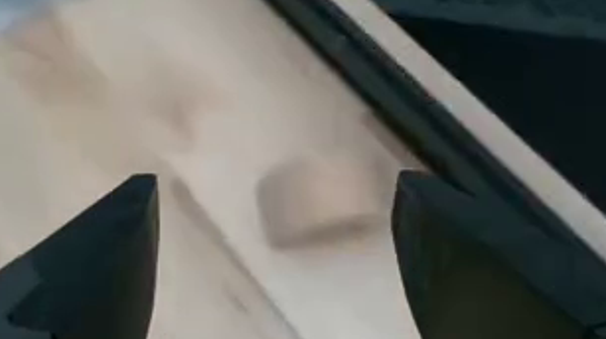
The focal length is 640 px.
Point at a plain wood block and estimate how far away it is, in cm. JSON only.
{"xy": [310, 202], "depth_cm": 29.2}
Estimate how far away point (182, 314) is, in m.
0.27
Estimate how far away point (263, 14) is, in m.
0.34
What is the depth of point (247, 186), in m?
0.30
